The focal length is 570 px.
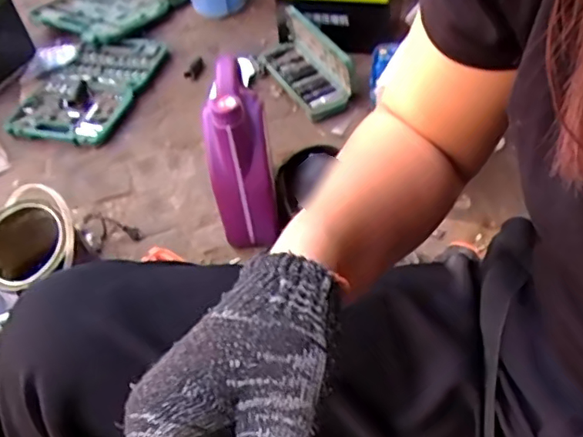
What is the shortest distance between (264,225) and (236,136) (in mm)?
198

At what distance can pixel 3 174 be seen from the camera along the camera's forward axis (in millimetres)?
1060

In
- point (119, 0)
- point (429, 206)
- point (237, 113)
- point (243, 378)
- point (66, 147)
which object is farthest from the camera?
point (119, 0)

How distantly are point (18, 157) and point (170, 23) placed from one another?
0.55 m

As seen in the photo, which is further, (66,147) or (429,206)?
(66,147)

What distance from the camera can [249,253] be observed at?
97.8 centimetres

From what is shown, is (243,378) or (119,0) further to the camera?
(119,0)

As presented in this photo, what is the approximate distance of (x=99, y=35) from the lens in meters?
1.26

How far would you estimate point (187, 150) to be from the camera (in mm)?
1150

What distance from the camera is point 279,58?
135.6 cm

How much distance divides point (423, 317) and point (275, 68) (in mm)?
1006

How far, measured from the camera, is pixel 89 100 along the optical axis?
1.18 meters

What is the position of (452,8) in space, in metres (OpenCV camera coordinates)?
(0.082, -0.107, 0.292)

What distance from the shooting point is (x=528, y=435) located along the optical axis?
14.91 inches

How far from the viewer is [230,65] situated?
2.997 feet

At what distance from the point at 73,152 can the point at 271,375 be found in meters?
1.03

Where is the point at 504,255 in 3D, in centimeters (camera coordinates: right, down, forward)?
(16.8, 2.9, 45.4)

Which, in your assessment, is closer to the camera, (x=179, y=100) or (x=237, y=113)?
(x=237, y=113)

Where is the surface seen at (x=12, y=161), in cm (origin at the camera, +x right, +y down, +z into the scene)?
(-52.4, -10.6, 107.8)

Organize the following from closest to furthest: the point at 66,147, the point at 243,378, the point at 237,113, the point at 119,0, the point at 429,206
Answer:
the point at 243,378, the point at 429,206, the point at 237,113, the point at 66,147, the point at 119,0

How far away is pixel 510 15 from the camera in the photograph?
0.855 feet

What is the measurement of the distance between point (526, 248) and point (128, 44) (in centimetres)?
109.5

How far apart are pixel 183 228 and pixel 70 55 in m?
0.48
